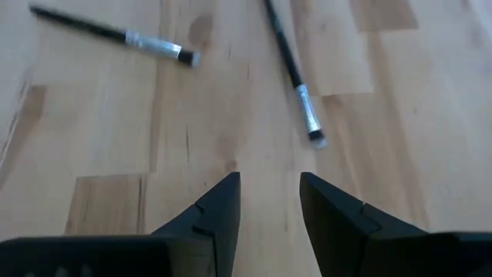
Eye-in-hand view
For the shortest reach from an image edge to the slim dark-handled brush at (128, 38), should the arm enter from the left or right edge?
left
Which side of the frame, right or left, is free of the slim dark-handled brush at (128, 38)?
right
